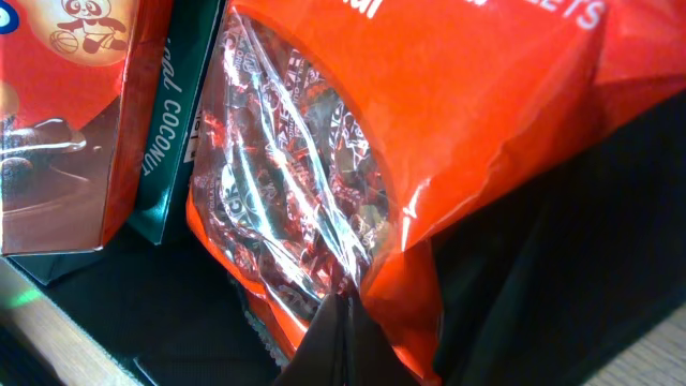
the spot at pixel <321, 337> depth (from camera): 3 inches
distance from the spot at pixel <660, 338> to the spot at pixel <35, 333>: 17 inches
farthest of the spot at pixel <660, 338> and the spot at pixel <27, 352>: the spot at pixel <27, 352>
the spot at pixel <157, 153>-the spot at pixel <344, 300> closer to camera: the spot at pixel <344, 300>
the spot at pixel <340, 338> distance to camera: 3 inches
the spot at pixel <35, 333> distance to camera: 12 inches
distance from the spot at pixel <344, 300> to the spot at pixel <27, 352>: 16 inches
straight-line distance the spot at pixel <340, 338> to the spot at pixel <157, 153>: 4 inches
